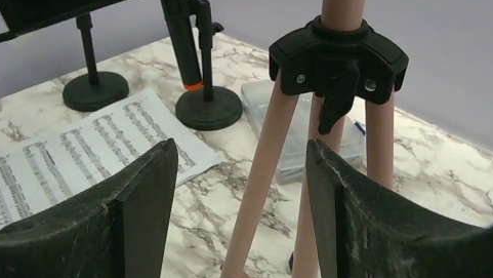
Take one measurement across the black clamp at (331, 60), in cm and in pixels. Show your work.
True size ~ 4.6 cm
Edge pixels: (302, 28), (370, 102)
Apparent size = sqrt((370 - 302)**2 + (102 - 28)**2) = 100 px
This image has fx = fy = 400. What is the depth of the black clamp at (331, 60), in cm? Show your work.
Depth = focal length * true size / apparent size = 400 * 4.6 / 100 = 18.4 cm
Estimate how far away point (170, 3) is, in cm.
56.2
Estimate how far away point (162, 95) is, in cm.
71.8
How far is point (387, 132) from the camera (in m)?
0.193
